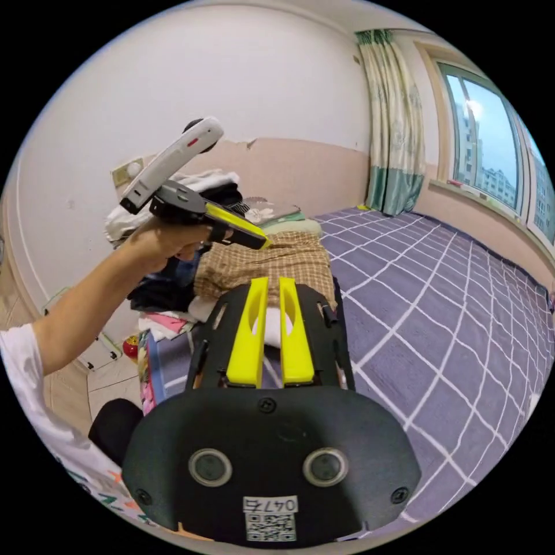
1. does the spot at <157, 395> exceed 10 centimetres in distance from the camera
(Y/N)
Y.
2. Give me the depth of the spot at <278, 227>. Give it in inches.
~28.2 inches.
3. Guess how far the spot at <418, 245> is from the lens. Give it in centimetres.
~81.8 centimetres.
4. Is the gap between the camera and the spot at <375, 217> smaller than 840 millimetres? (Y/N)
N.
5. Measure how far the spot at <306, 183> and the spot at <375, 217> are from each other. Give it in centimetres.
~68.2 centimetres.
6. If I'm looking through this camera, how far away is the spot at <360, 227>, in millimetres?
~1060 millimetres.
